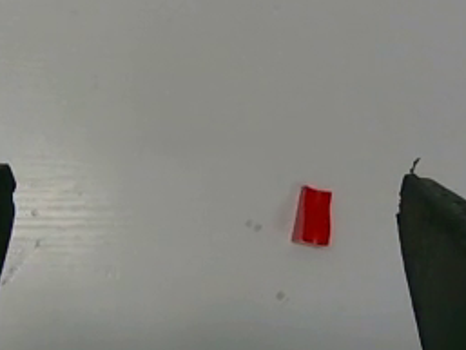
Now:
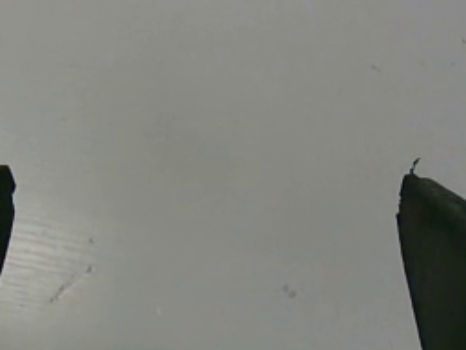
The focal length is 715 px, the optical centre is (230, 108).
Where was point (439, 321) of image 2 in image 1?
on the gripper
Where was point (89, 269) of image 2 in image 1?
[42, 243]
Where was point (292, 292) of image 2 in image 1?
[260, 225]
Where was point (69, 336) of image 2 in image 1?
[34, 314]
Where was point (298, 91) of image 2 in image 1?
[232, 13]
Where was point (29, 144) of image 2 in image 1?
out of view
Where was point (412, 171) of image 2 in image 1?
on the gripper
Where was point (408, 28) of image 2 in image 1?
out of view
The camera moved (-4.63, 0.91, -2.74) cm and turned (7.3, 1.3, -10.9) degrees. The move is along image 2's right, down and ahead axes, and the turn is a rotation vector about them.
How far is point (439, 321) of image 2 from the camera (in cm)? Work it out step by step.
In image 1: it moves with the camera, so can't triangulate
Estimated depth ≈ 11.9 cm
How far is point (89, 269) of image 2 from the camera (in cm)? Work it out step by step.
In image 1: (42, 243)
Lens distortion: small
With the camera's turn undone = (42, 243) rotated by (-7.3, -1.3, 10.9) degrees = (-13, 299)
Shift in x = -13 − 89 = -102 px
Pixels from centre = -13 − 230 = -243 px
Depth = (focal length × move right − pixels from centre × move ahead) ÷ shift = (715 × (-4.63) − (-243) × (-2.74)) ÷ (-102) = (-3310.45 − 665.82) ÷ (-102) = -3976.27 ÷ (-102) = 39.0 cm
